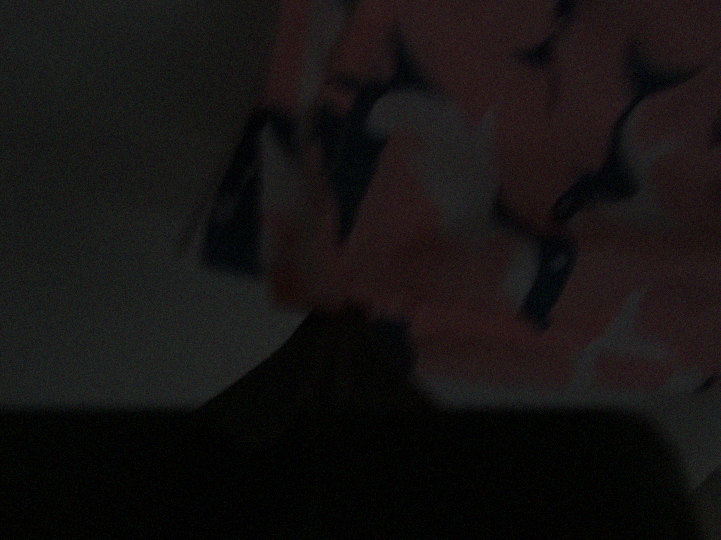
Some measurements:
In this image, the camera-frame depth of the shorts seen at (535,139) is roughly 281 millimetres.
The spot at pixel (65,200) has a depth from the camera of 236 millimetres.
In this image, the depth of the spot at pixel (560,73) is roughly 266 millimetres.
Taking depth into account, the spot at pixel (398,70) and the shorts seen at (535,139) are 82 millimetres apart.
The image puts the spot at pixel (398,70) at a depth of 242 millimetres.
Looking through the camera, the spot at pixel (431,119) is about 259 millimetres away.
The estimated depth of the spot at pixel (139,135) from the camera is 232 millimetres.
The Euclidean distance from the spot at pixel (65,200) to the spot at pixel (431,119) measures 159 millimetres.
